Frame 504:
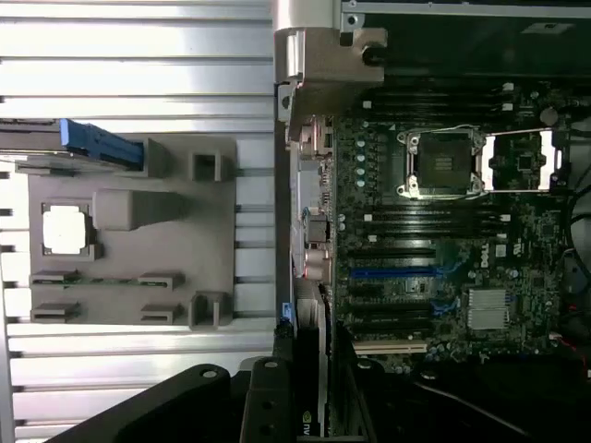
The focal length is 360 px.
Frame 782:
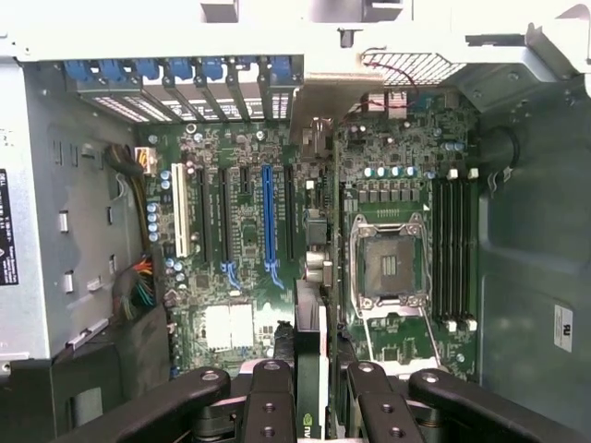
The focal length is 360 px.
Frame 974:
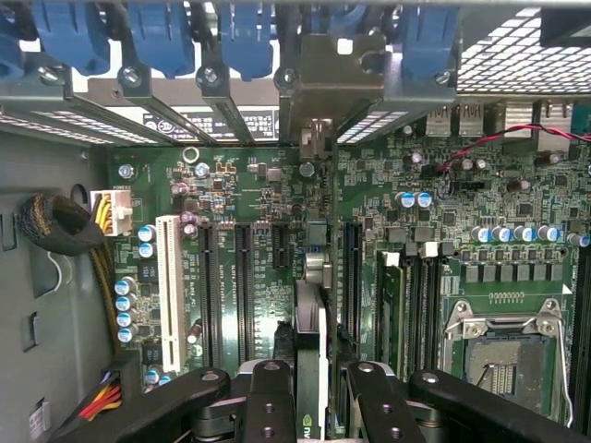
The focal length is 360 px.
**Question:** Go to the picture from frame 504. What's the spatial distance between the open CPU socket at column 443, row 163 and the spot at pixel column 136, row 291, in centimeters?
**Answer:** 35.8 centimeters

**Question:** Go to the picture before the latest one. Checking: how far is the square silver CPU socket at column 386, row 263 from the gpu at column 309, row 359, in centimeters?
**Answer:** 24.8 centimeters

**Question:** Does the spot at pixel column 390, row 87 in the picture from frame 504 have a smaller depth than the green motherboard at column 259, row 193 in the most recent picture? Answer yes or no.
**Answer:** no

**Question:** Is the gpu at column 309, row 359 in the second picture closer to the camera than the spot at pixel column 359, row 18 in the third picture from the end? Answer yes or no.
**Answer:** yes

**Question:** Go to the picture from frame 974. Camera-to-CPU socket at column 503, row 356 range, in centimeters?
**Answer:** 22.0 centimeters

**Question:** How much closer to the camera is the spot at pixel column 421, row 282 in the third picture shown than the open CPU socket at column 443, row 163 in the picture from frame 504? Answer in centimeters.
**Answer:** 17.4 centimeters

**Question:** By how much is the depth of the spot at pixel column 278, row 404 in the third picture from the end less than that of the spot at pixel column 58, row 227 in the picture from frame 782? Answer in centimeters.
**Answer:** 13.7 centimeters

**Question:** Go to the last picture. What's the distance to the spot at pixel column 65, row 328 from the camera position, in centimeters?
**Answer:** 17.2 centimeters

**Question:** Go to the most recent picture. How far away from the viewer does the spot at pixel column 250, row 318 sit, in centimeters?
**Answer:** 21.2 centimeters

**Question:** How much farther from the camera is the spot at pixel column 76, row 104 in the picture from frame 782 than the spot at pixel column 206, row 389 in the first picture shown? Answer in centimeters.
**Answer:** 15.0 centimeters

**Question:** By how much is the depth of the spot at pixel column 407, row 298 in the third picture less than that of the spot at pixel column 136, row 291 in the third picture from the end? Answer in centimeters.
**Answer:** 17.8 centimeters

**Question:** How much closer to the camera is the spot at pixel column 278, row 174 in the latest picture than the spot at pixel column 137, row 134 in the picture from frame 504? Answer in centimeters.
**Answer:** 18.5 centimeters

